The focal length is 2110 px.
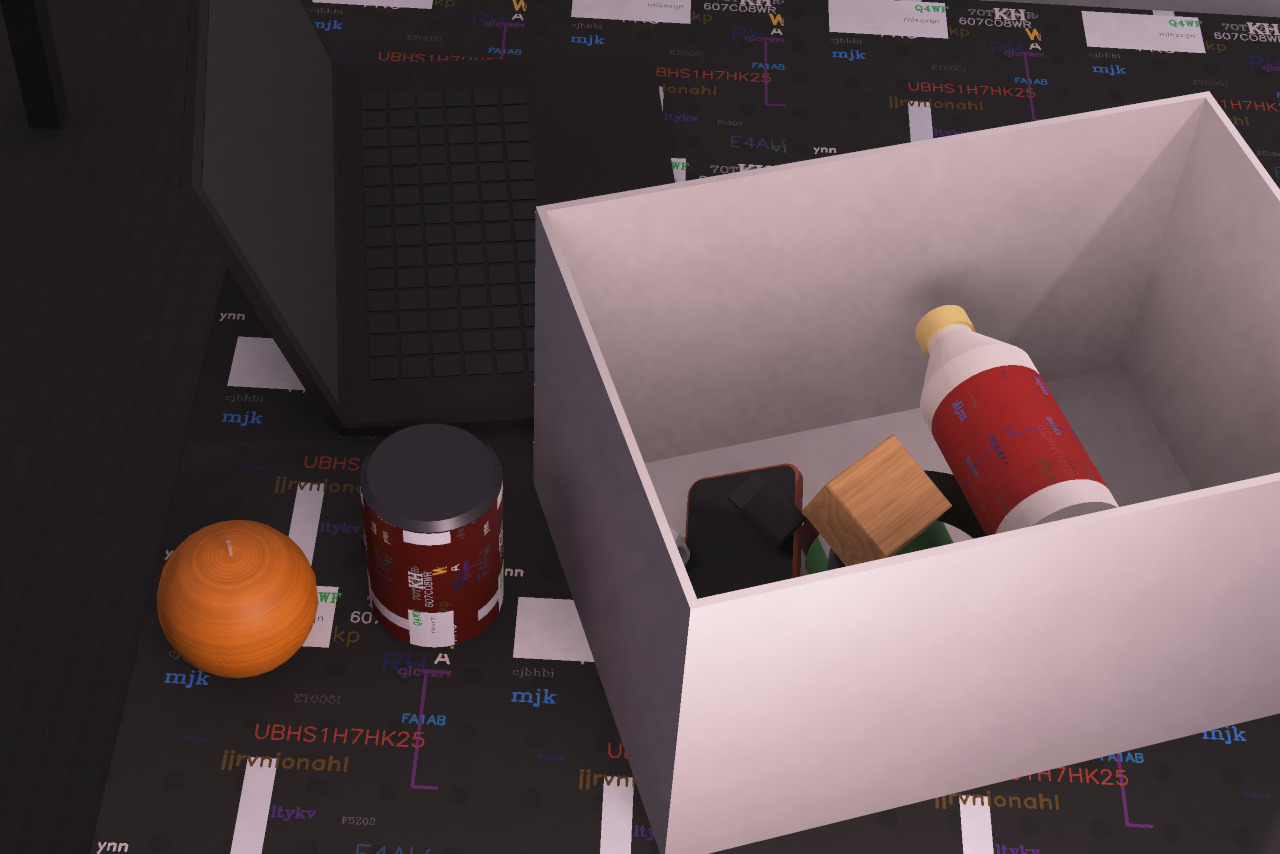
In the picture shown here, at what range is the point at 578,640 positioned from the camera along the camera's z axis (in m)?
1.163

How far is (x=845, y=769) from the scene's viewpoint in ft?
3.462

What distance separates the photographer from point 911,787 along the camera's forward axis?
109.0cm

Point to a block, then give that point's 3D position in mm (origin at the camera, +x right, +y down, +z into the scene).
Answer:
(876, 505), at (116, 38, 1033)

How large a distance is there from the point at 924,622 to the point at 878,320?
28.1cm

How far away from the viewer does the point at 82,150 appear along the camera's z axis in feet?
9.045

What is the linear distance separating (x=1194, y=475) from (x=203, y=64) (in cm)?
61.7

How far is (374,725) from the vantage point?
1.121 m

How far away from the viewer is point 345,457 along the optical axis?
124.2 cm

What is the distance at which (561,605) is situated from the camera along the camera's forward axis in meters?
1.178

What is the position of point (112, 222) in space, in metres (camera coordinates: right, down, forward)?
(-0.668, -0.259, 2.671)

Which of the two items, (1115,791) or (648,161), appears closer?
(1115,791)

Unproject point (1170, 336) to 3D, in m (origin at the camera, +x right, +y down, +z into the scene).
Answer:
(0.312, -0.053, 1.241)

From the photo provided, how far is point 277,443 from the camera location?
4.089ft

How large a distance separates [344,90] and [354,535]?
0.377 meters

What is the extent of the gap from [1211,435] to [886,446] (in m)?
0.268

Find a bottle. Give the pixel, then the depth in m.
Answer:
(1002, 429), 1.056 m

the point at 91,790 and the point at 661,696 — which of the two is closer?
the point at 661,696

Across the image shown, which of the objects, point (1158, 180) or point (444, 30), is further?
point (444, 30)
